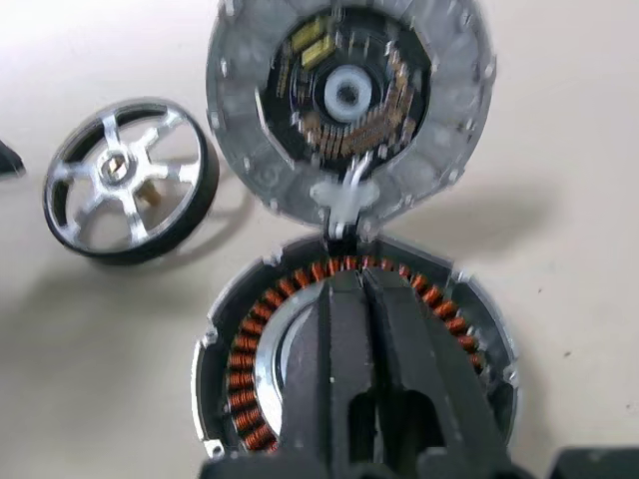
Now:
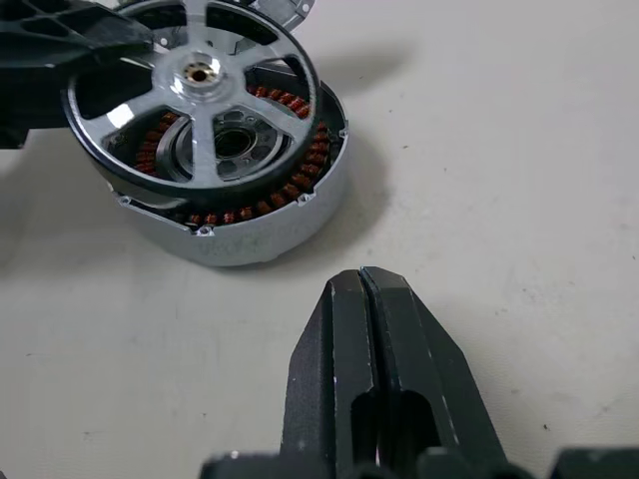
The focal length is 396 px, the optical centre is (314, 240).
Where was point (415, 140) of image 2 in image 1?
[580, 341]
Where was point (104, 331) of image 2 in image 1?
out of view
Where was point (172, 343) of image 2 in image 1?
out of view
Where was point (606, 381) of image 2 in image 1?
out of view
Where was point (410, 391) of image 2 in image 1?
on the gripper
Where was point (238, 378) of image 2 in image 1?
out of view
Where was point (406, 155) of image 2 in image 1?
[570, 365]
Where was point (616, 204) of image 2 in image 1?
out of view
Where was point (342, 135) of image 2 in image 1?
[506, 373]
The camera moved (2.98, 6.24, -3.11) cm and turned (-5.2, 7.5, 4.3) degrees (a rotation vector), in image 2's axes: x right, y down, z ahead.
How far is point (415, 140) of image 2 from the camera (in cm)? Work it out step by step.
In image 1: (580, 341)
Lens distortion: small
Corrected for the turn = (580, 341) rotated by (5.2, -7.5, -4.3) degrees = (512, 281)
Disparity in y = 281 - 140 = 141 px
Pixels from centre = 281 - 240 = 41 px
Depth = (focal length · move down - pixels from centre · move ahead) / disparity = (396 · 6.24 - 41 · (-3.11)) / 141 = (2471.04 - (-127.51)) / 141 = 2598.55 / 141 = 18.4 cm
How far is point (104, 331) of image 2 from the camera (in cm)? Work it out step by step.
In image 1: out of view, so can't triangulate
Depth by eye ≈ 14.2 cm
